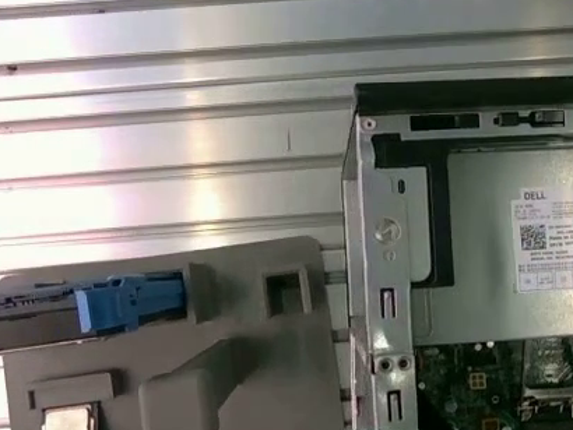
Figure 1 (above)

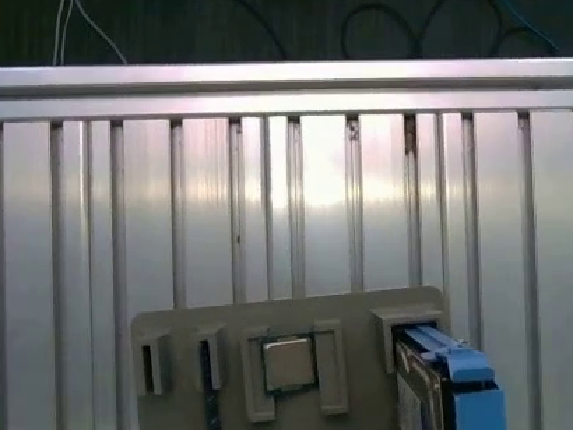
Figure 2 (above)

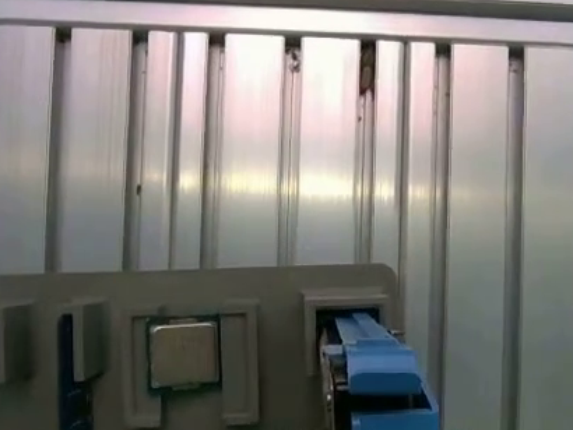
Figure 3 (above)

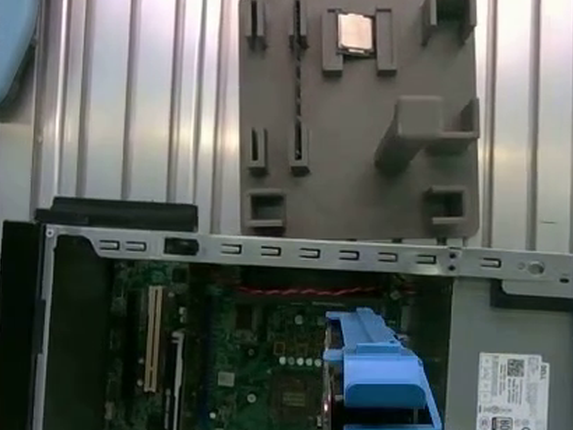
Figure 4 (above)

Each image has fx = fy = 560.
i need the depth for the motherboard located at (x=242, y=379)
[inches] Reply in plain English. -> Somewhere near 18.2 in.
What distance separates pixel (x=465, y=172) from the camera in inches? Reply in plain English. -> It's about 18.8 in away.
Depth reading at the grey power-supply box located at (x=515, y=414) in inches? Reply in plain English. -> Roughly 12.3 in from the viewpoint.
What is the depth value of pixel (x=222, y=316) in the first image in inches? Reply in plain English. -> Pixel (x=222, y=316) in the first image sits about 14.6 in away.
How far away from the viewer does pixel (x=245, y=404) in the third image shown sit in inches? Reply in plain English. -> Depth: 10.5 in.
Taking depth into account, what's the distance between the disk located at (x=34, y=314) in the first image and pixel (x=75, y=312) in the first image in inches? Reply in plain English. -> Roughly 0.7 in.
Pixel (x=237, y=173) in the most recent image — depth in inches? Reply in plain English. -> It's roughly 19.6 in from the lens.
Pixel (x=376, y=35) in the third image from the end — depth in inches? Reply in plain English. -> Maybe 48.3 in.
